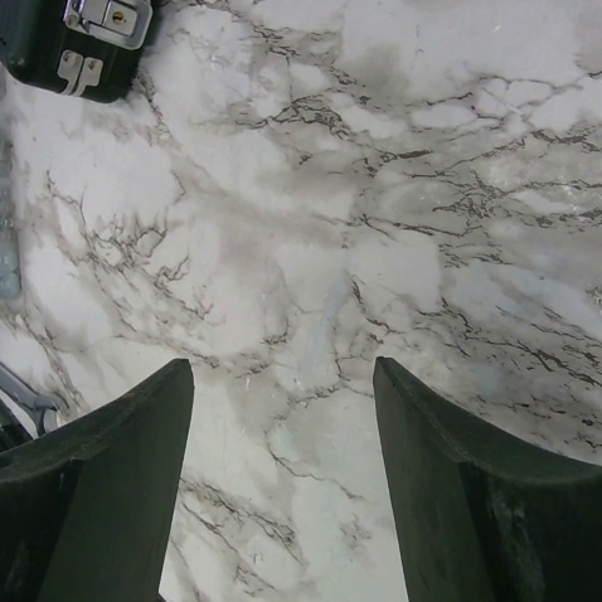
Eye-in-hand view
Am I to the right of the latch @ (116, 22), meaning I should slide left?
Yes.

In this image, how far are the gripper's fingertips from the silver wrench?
~31.6 cm.

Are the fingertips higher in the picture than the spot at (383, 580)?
Yes.

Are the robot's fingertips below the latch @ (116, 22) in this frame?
Yes.

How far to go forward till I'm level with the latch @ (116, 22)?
~18.9 cm.

